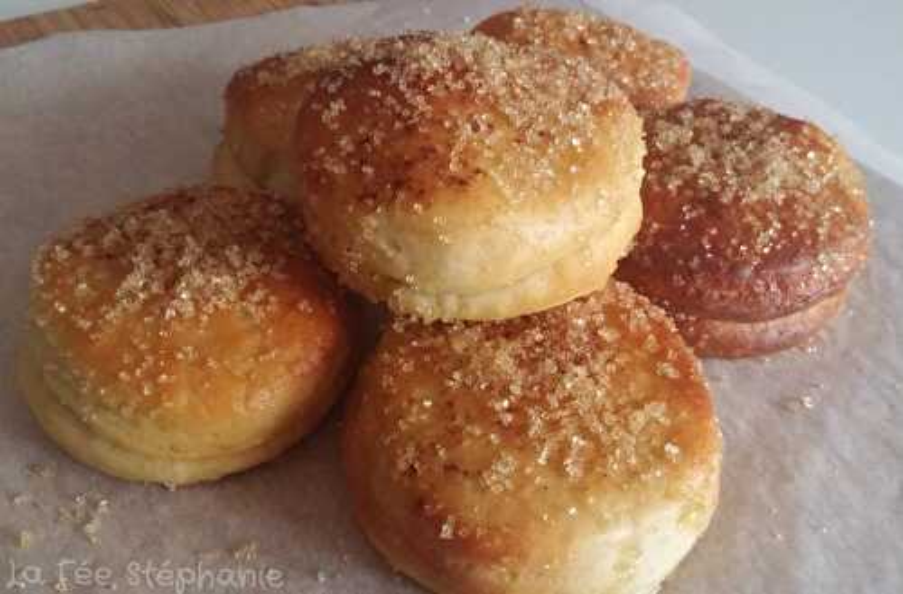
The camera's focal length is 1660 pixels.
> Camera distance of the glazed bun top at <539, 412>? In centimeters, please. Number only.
33.8
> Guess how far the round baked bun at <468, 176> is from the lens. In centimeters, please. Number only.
33.6
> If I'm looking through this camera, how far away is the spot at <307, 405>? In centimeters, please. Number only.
35.7
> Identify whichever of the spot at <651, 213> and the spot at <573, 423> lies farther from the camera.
spot at <651, 213>
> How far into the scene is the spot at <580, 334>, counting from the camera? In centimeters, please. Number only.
35.6
